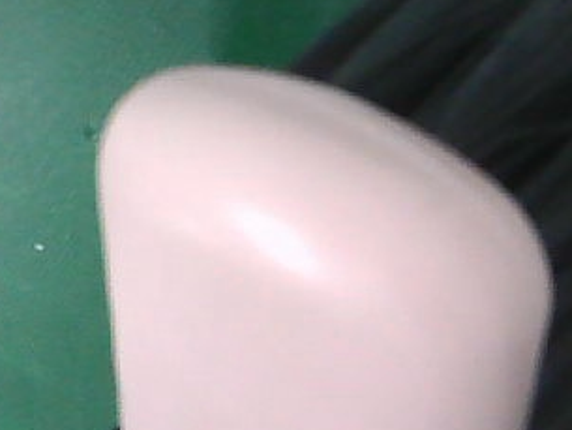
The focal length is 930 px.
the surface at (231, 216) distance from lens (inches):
2.8
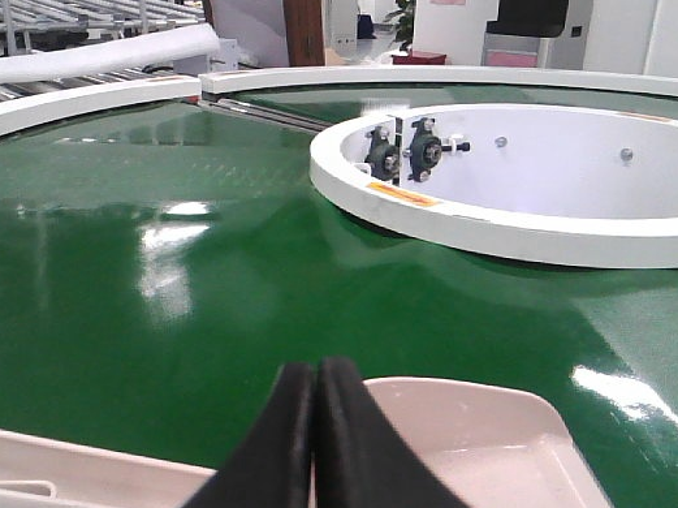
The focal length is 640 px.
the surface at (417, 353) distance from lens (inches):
17.7
